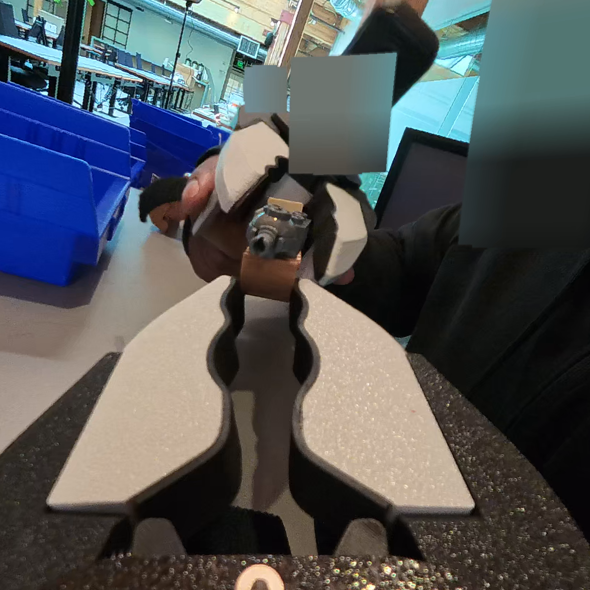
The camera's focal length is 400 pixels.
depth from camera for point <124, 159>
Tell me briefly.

The camera depth at point <124, 159> is 44.4cm.

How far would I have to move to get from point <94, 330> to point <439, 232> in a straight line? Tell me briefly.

The 3D distance between point <94, 330> and point <439, 232> comes to 32.9cm.

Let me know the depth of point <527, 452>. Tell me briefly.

Point <527, 452> lies at roughly 23.9cm from the camera.

